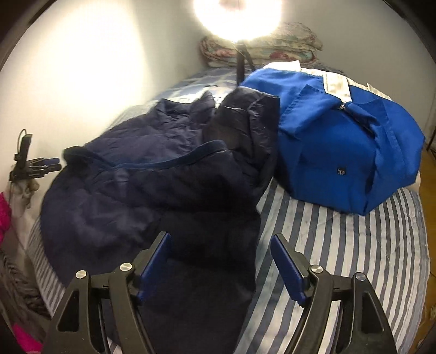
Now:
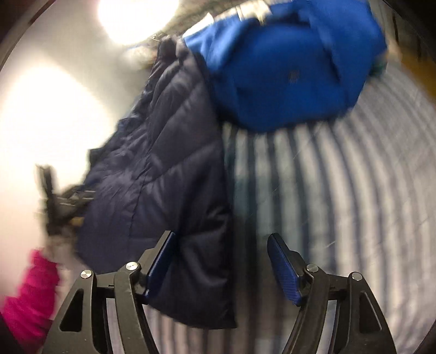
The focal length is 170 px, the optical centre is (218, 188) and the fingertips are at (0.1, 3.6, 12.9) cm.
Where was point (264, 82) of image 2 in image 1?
[320, 165]
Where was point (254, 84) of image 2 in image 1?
[313, 160]
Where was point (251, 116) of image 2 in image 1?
[299, 181]
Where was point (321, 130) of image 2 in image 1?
[334, 218]
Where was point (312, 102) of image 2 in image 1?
[341, 197]
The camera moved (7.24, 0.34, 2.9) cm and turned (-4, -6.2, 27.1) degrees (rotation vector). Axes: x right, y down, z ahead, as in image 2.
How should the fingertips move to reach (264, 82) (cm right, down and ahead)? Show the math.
Match in image 1: (320, 165)
Lens distortion: too large to triangulate
Estimated depth ≈ 13.5 cm
Right of the camera ≈ 4.4 cm
Down from the camera ≈ -10.0 cm
From the fingertips = (right, down, depth) − fingertips = (4.4, -10.0, 13.5) − (0.1, 3.6, 12.9) = (4.3, -13.6, 0.6) cm
Is that point where the fingertips would close? no
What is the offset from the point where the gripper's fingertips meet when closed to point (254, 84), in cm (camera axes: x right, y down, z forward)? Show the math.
Match in image 1: (313, 160)
Lens distortion: too large to triangulate
Estimated depth ≈ 14.0 cm
Right of the camera ≈ 3.4 cm
Down from the camera ≈ -10.1 cm
From the fingertips = (right, down, depth) − fingertips = (3.4, -10.1, 14.0) − (0.1, 3.6, 12.9) = (3.3, -13.7, 1.1) cm
Is that point where the fingertips would close? no
